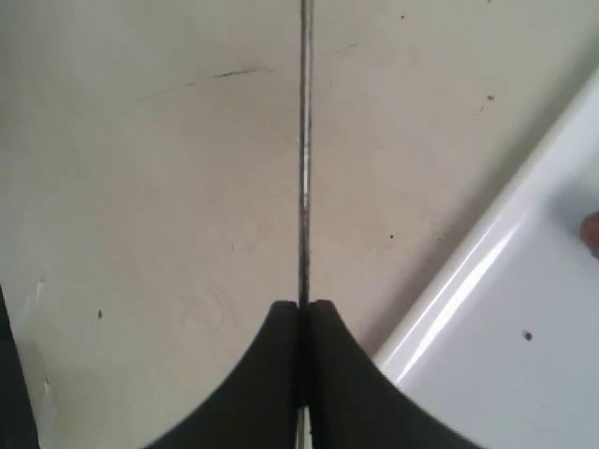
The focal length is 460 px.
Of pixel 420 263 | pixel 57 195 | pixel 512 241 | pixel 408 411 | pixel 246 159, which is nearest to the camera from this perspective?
pixel 408 411

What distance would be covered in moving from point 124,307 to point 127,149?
0.493 ft

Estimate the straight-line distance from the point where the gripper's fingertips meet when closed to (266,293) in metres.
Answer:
0.177

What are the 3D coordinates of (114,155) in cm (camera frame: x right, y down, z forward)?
(-17.7, -4.9, 44.7)

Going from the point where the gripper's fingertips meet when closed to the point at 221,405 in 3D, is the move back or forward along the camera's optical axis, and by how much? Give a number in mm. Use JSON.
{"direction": "back", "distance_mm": 48}

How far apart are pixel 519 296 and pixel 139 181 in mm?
321

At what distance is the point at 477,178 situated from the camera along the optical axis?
0.768 ft

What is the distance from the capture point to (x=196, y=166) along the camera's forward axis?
14.57 inches

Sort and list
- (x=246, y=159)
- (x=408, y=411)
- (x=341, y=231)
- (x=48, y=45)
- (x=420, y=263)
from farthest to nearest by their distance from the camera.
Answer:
1. (x=48, y=45)
2. (x=246, y=159)
3. (x=341, y=231)
4. (x=420, y=263)
5. (x=408, y=411)

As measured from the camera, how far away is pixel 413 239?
0.805 ft

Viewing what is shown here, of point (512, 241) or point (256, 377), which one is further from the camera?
point (512, 241)

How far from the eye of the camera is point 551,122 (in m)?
0.220

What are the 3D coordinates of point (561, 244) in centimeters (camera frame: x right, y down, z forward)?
(11.5, 1.7, 20.3)

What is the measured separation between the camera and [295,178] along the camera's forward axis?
30.6cm

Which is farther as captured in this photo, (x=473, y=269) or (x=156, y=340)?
(x=156, y=340)

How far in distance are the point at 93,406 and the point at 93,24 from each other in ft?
1.400

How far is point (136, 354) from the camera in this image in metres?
0.351

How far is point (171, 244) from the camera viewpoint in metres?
0.362

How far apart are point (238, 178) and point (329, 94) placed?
0.090 m

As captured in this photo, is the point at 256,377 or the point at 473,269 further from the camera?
the point at 473,269

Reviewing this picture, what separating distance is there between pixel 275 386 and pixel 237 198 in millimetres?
262

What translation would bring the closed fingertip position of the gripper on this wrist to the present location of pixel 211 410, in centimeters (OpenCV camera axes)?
(-1.5, -0.3, -4.9)

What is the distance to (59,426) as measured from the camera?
38.1cm

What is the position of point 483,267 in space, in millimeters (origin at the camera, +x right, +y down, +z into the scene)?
(86, 28, 216)

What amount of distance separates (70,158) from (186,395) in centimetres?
30.9

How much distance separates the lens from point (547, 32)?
234 mm

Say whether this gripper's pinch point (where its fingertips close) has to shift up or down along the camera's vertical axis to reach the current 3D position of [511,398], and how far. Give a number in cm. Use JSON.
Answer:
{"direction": "down", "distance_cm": 4.8}
